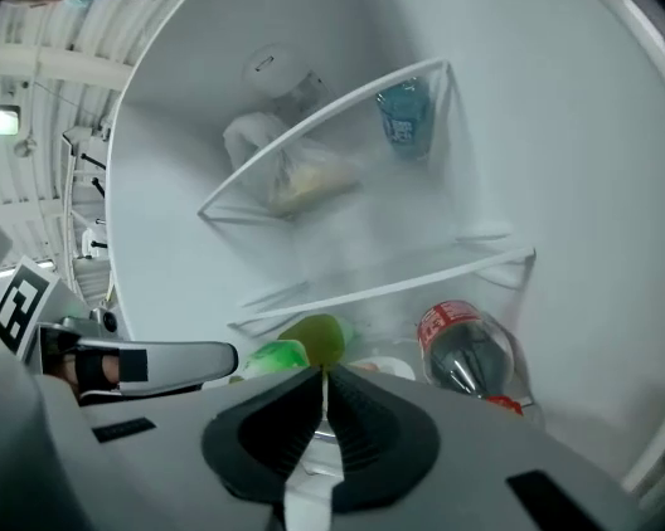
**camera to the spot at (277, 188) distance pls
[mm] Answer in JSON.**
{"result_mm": 401}

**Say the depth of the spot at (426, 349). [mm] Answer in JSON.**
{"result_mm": 204}

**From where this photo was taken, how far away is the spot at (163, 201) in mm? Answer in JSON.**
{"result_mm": 228}

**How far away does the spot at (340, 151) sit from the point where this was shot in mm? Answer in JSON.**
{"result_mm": 420}

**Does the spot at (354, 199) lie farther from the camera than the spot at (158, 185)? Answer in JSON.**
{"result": true}

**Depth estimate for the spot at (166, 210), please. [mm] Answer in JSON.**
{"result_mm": 232}

